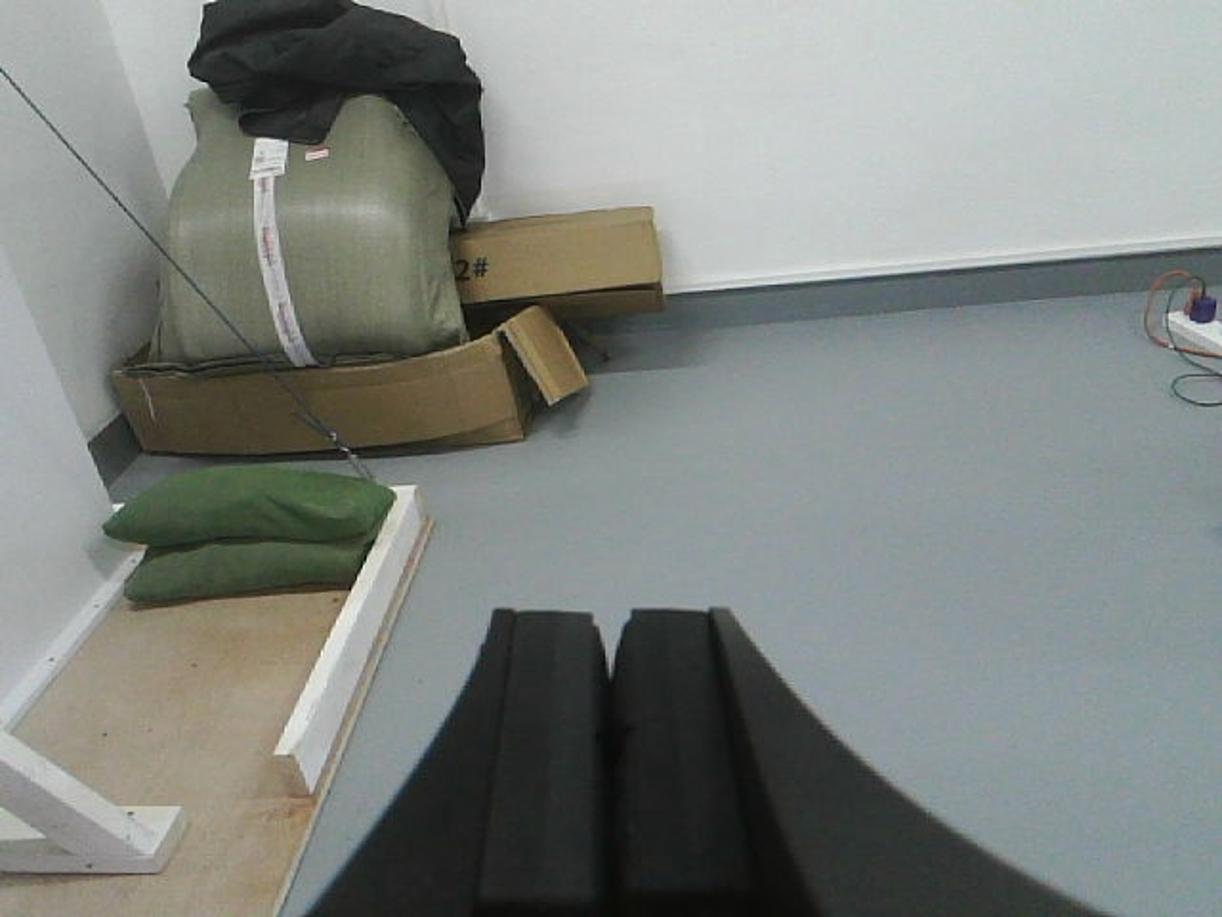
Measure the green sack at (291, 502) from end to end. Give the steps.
Actual size ≈ 45.6 cm
Endpoints: (122, 507), (393, 500)
Apparent size = √((393 − 122)² + (507 − 500)²) = 271 px
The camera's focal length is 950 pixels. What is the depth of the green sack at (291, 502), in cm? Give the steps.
Depth = focal length × actual size ÷ apparent size = 950 × 45.6 ÷ 271 = 159.9 cm
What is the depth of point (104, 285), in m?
2.186
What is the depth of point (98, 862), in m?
1.175
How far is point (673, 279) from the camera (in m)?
2.462
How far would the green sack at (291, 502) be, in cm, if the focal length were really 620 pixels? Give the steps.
Depth = focal length × actual size ÷ apparent size = 620 × 45.6 ÷ 271 = 104.3 cm
